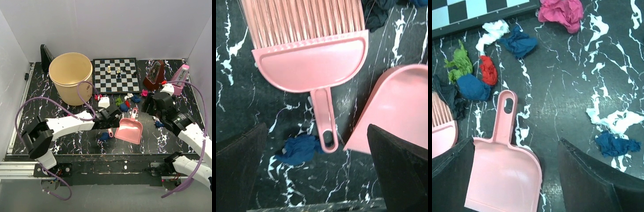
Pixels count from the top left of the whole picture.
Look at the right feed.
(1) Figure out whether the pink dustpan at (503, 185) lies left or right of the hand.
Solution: left
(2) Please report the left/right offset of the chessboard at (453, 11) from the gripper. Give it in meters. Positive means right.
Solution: -0.109
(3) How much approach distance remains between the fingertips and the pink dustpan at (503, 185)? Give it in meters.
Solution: 0.048
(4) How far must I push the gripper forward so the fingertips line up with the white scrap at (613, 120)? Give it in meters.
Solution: 0.106
